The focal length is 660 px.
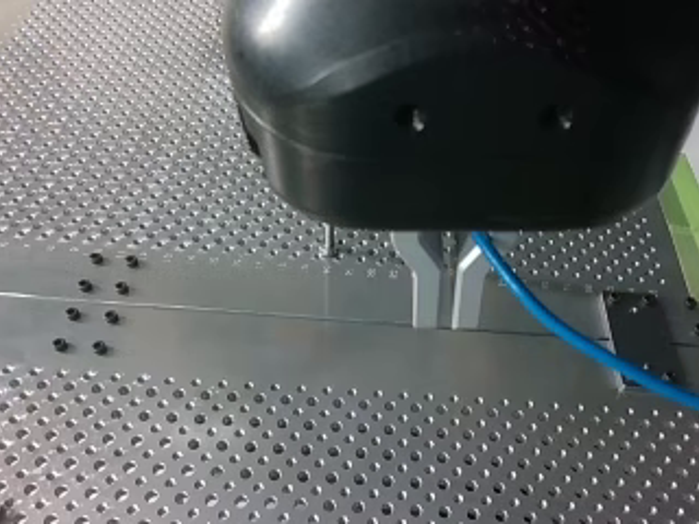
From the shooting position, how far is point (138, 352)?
533 mm

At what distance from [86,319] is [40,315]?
37mm

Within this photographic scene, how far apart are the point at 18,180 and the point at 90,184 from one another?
2.61 inches

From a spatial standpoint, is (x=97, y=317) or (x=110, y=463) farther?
(x=97, y=317)

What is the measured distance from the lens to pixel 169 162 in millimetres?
682

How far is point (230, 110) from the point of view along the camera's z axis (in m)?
0.74

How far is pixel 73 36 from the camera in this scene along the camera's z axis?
0.82 m

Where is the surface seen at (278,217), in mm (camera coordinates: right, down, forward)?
(-67, -42, 638)

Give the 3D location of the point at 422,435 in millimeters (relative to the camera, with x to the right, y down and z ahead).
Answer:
(55, 130, 491)

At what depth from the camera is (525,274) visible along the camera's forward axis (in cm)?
60.2

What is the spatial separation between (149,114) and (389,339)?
37.8 cm

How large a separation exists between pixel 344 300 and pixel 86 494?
0.24 metres

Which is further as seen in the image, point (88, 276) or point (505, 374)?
point (88, 276)

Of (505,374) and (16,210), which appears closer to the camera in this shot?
(505,374)

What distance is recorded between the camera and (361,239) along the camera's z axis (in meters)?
0.62

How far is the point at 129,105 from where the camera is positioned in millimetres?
740

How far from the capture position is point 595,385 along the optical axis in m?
0.52
